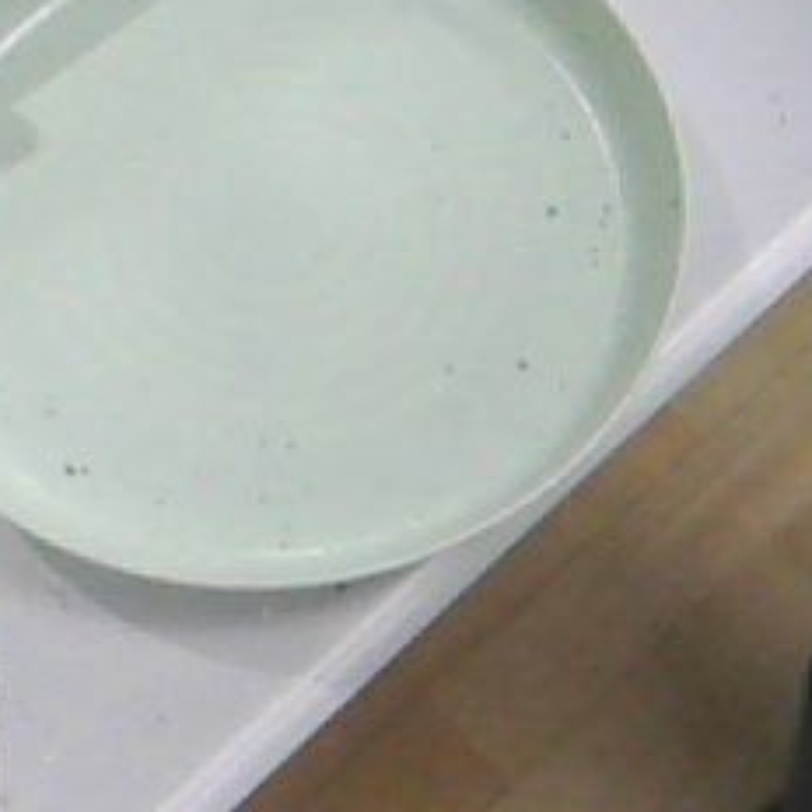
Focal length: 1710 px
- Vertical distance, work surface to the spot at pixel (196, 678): 0 cm.
